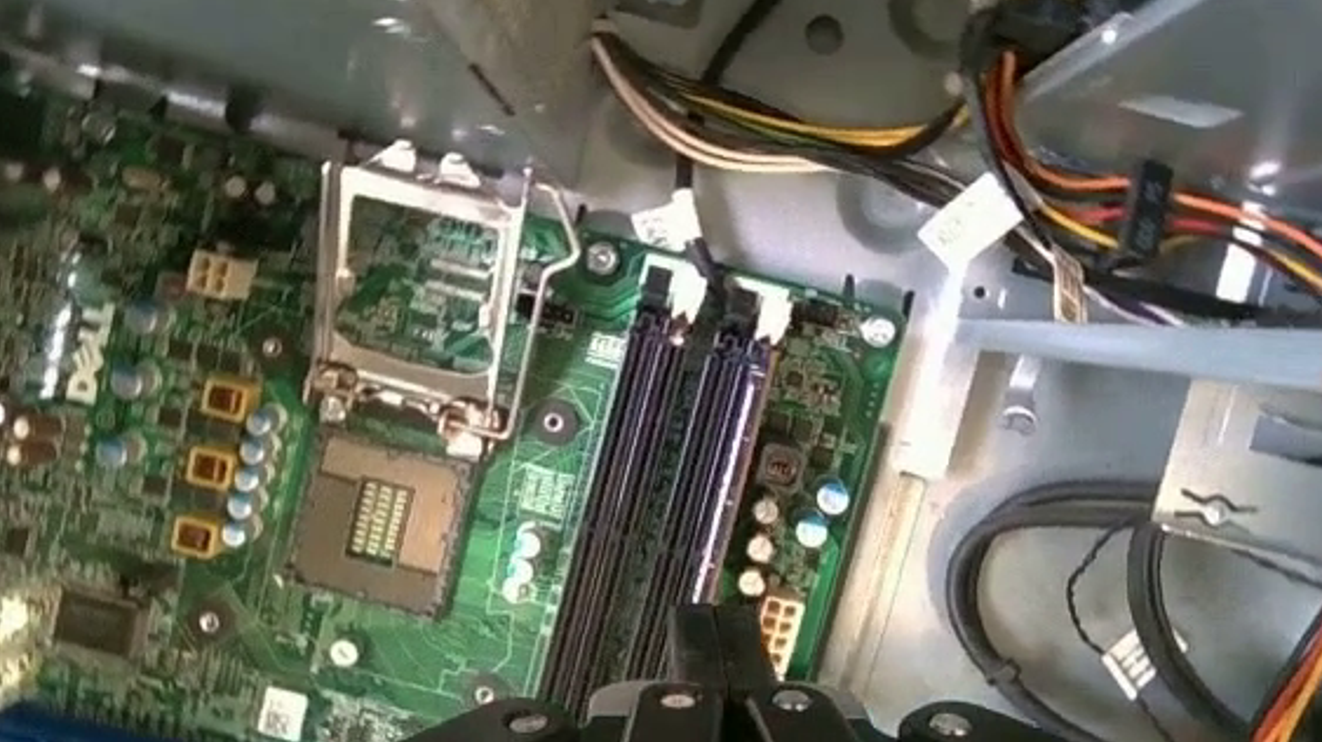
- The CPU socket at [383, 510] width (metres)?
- approximately 0.042 metres
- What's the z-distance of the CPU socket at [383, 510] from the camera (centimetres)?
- approximately 23.9 centimetres
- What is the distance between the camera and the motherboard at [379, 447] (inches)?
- approximately 9.3 inches
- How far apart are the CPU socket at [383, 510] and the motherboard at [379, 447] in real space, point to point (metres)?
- approximately 0.017 metres
